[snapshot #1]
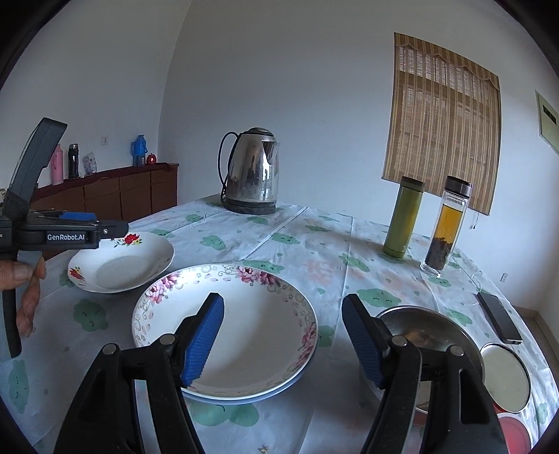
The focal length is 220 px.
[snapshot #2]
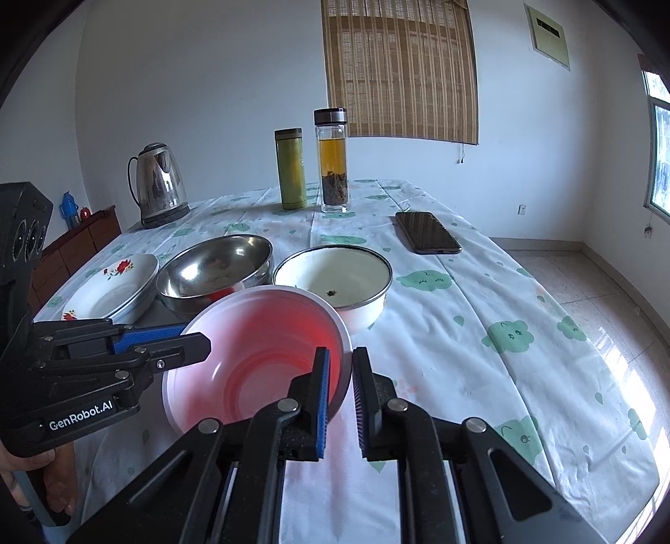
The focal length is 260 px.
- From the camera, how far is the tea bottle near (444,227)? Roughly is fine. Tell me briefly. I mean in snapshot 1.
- 14 inches, roughly.
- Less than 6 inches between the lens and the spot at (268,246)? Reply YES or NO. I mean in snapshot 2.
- NO
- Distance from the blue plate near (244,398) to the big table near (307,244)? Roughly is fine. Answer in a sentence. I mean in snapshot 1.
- It comes to 14 inches.
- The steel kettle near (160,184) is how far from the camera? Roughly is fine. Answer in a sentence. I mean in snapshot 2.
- It's roughly 22 inches from the lens.
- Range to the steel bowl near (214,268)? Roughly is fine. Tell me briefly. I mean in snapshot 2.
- Roughly 11 inches from the viewpoint.
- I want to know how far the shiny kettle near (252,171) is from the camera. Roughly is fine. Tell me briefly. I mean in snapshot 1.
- Roughly 23 inches.
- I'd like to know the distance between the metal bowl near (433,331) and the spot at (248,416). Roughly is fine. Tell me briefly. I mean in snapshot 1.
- Roughly 7 inches in a straight line.
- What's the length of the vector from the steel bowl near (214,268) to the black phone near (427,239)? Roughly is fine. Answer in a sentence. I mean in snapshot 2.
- My estimate is 12 inches.
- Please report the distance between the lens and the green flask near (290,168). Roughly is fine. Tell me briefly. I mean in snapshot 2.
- Approximately 20 inches.
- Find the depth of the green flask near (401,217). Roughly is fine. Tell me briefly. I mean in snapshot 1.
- Close to 17 inches.
